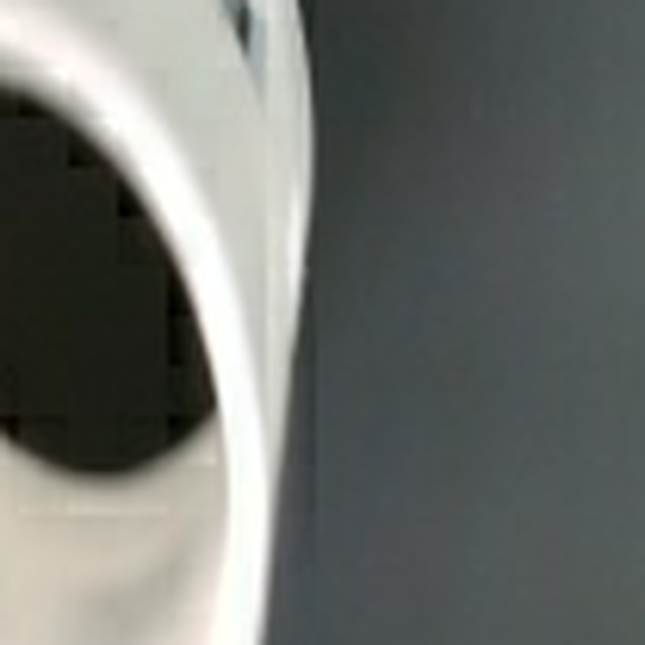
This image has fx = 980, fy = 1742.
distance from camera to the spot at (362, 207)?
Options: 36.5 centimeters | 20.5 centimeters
20.5 centimeters
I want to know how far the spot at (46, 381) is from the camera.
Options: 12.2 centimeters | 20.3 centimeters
20.3 centimeters
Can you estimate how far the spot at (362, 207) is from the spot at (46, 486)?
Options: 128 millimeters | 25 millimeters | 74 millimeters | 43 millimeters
74 millimeters
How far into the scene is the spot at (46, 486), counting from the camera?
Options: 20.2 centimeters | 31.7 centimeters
20.2 centimeters
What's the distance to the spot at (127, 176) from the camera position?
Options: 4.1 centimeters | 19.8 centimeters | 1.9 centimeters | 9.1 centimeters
19.8 centimeters
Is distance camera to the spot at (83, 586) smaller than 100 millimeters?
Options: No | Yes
No
